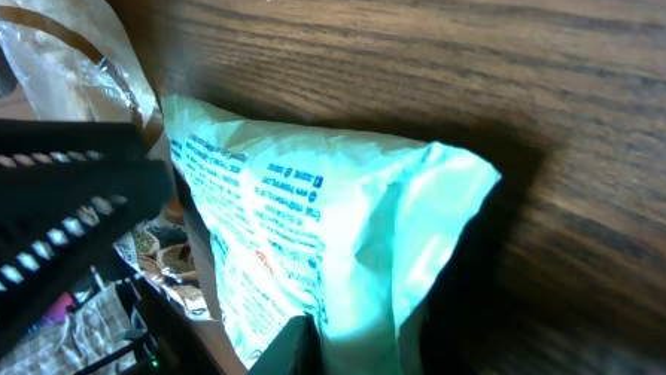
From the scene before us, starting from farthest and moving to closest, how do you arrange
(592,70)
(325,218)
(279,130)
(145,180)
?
(145,180) > (279,130) > (325,218) > (592,70)

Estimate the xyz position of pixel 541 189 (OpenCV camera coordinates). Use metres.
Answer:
(0.028, 0.000, 0.063)

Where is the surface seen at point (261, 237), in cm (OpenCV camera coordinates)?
(-1.5, 1.0, 10.4)

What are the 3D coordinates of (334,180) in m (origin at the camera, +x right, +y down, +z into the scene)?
(0.000, -0.001, 0.081)

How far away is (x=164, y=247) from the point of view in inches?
8.89

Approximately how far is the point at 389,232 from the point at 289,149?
2.9cm

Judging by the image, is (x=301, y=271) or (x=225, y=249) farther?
(x=225, y=249)

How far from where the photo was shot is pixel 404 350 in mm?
78

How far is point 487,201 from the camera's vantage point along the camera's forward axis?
0.072 metres

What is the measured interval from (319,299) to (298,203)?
0.058 ft

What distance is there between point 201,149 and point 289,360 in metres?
0.066

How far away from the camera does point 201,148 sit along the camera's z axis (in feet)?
0.406

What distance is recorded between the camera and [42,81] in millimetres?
193

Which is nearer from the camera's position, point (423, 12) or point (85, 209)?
point (423, 12)

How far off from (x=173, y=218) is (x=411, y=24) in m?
0.179

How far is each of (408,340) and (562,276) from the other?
0.085 ft

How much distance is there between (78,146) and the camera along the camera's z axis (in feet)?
0.554

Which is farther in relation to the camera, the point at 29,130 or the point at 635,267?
the point at 29,130

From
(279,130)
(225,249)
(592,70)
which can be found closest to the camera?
(592,70)

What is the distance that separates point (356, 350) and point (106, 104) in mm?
169

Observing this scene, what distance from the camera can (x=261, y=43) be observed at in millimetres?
110

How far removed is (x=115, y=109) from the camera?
20.6cm

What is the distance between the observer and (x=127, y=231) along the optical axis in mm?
158
